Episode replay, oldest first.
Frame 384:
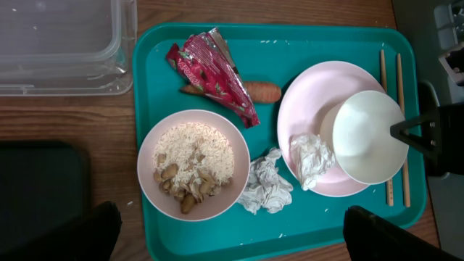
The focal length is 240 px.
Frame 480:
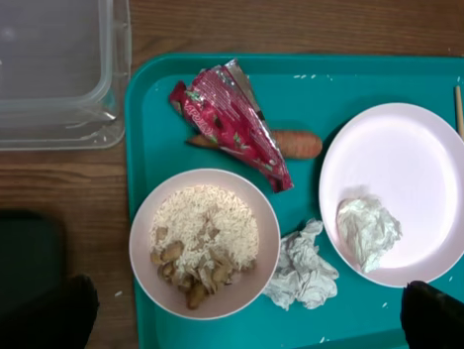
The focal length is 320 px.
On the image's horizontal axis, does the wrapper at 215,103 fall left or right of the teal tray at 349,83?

left

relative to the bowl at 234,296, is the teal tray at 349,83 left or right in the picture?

right

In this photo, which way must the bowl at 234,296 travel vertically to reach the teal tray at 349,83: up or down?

up

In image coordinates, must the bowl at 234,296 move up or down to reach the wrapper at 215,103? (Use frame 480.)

up

